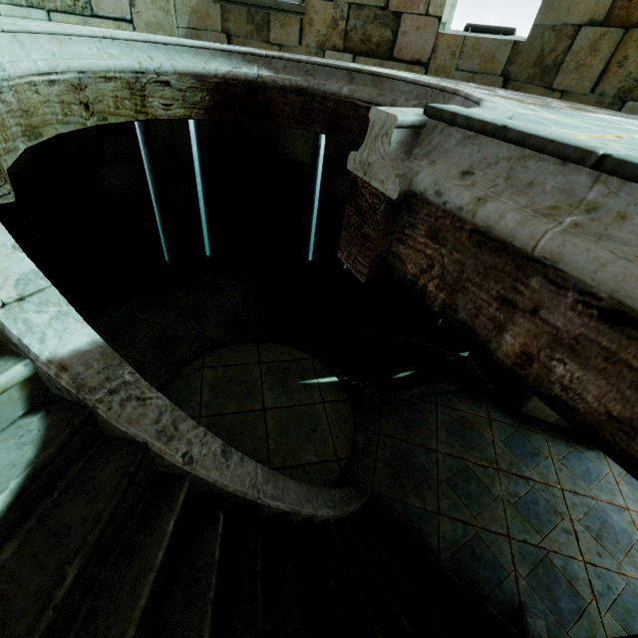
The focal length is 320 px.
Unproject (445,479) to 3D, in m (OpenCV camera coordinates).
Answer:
(1.88, 2.40, 4.75)

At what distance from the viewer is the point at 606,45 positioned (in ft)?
12.3

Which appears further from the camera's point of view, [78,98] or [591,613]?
[591,613]

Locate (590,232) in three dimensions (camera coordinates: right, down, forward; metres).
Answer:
(0.69, -0.22, 0.81)

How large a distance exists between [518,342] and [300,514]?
2402mm

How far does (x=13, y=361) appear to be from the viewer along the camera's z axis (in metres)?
1.44

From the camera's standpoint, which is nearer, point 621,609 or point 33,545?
point 33,545

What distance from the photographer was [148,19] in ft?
16.1

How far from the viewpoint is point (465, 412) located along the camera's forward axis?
5.71 meters

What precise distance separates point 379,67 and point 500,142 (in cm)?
593

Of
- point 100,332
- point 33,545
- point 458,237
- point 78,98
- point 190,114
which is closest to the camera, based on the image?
point 458,237

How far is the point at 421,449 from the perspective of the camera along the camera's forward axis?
16.7 ft

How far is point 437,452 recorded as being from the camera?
507 cm

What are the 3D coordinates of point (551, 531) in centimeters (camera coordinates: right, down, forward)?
(320, 292, 438)

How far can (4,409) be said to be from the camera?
1442 millimetres

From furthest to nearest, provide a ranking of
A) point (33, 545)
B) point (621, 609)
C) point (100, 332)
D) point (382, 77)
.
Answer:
point (100, 332) > point (621, 609) > point (382, 77) > point (33, 545)

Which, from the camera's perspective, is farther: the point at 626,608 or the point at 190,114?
the point at 626,608

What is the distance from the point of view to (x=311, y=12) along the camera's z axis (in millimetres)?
5270

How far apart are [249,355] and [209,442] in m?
4.09

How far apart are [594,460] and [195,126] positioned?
9.27 metres

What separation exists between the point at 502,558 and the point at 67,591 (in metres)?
4.78

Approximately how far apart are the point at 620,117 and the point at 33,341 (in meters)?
5.00

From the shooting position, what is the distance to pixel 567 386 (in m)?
0.95
